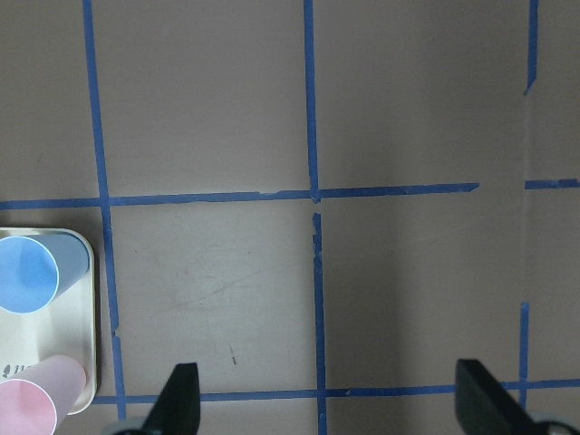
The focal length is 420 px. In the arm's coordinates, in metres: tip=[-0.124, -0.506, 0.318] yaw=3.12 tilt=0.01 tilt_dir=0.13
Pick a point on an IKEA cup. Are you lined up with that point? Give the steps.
IKEA cup: pixel (41, 266)
Spot straight below the gripper: (305, 238)
Offset right in the picture ≈ -0.297 m
Offset up in the picture ≈ -0.026 m
Picture right, in the arm's axes = (cos(yaw), sin(yaw)) = (cos(3.12), sin(3.12)) = (-1.000, 0.022)
Picture up, in the arm's axes = (-sin(yaw), cos(yaw)) = (-0.022, -1.000)
Move = offset right · picture right + offset up · picture up = -0.297 · (-1.000, 0.022) + (-0.026) · (-0.022, -1.000) = (0.298, 0.019) m
Goal = tip + move = (-0.124, -0.506) + (0.298, 0.019) = (0.174, -0.487) m
Distance to move = √(0.298² + 0.019²) = 0.299 m
Lined up (within 0.02 m)? 0.299 ≥ 0.02, so no
